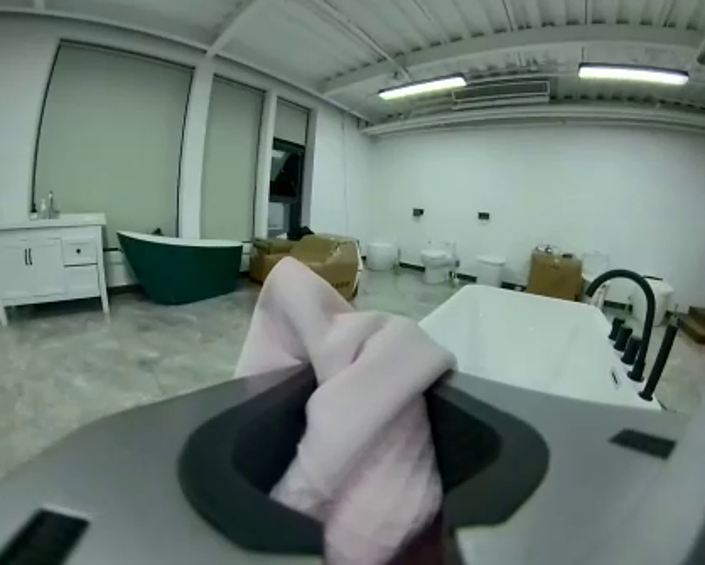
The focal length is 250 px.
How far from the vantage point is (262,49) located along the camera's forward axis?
7.037 feet

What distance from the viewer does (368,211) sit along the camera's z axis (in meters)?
4.797

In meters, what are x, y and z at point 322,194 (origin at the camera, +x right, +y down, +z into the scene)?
(-0.476, -1.391, 3.866)

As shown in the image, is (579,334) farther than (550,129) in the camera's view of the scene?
No

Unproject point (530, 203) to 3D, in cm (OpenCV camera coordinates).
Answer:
(255.6, -106.3, 307.2)

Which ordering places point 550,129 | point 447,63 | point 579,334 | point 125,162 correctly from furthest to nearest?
point 550,129 > point 447,63 > point 125,162 > point 579,334

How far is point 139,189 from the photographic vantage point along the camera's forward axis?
6.857 feet

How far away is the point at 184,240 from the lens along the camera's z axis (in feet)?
7.967

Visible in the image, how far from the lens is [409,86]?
2.485 meters

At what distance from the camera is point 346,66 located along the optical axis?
8.378 feet

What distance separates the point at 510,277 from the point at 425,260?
132.7 cm

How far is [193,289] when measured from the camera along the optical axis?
7.224ft

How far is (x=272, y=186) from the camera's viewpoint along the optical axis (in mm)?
3424

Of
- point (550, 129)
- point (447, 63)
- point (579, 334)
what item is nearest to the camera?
point (579, 334)

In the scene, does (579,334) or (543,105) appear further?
(543,105)

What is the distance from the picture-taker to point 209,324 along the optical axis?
188.9 cm

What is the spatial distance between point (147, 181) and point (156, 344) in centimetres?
182.5

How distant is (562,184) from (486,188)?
1.106m

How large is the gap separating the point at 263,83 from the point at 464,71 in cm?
259.3

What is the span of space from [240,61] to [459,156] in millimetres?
3390

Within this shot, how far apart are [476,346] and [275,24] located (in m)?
3.301

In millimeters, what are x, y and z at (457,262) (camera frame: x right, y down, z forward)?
(1616, -284, 3728)

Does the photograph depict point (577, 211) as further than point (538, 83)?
Yes
